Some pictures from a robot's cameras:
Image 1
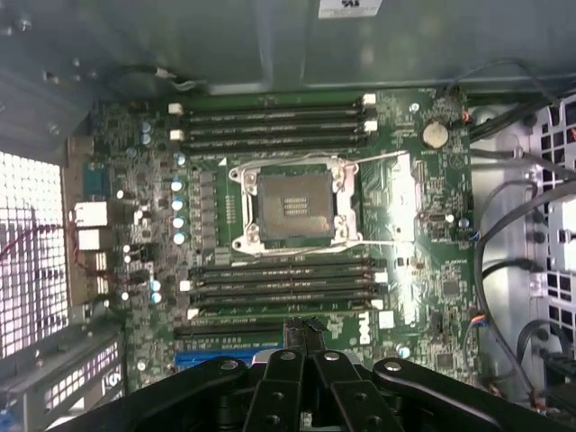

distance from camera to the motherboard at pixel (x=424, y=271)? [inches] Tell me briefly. Somewhere near 11.2 inches.
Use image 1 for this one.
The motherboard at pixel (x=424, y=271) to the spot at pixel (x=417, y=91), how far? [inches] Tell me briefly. Estimated: 5.7 inches.
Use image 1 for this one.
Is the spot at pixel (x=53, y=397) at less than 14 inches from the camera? Yes
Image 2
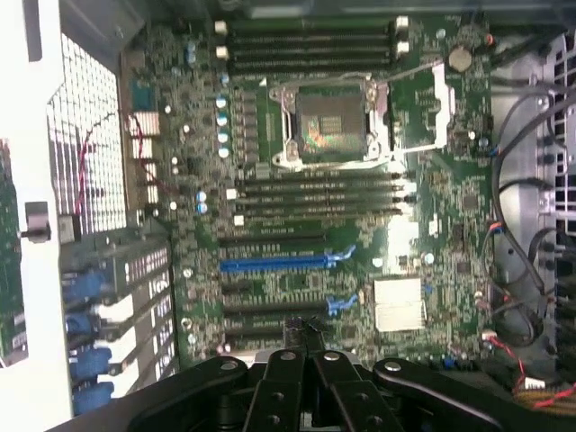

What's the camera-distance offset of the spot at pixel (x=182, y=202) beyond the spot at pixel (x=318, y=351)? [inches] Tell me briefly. By about 7.4 inches.
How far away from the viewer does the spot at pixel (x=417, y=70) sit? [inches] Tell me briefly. It's about 11.9 inches away.
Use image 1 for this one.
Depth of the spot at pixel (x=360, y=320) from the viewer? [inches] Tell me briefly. 11.2 inches.
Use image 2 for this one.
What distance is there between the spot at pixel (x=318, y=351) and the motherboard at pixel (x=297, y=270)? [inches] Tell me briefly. Estimated: 7.7 inches.
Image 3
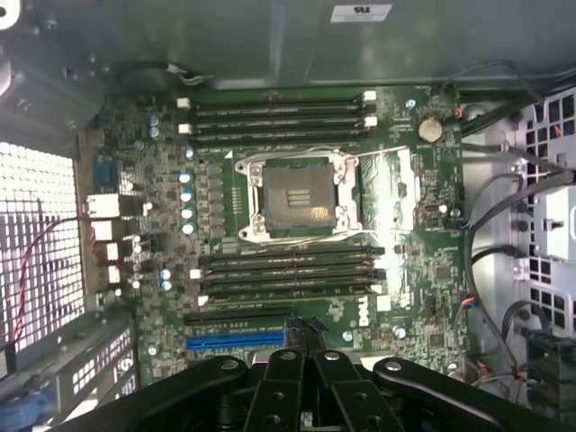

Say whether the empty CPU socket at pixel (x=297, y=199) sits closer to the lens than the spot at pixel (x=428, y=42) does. No
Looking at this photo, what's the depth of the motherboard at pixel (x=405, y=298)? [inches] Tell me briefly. 12.0 inches from the camera.
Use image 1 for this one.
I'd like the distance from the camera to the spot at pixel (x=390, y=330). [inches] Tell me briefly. 11.2 inches or so.
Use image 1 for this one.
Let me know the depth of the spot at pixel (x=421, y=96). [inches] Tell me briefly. Looks like 11.1 inches.
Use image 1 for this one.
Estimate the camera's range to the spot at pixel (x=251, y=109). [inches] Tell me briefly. Roughly 10.9 inches.
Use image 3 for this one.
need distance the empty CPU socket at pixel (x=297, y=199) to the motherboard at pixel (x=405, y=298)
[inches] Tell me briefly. ~5.0 inches
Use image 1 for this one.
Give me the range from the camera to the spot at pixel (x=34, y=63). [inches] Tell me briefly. I'd say 7.2 inches.
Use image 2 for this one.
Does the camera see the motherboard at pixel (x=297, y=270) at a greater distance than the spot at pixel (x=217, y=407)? Yes
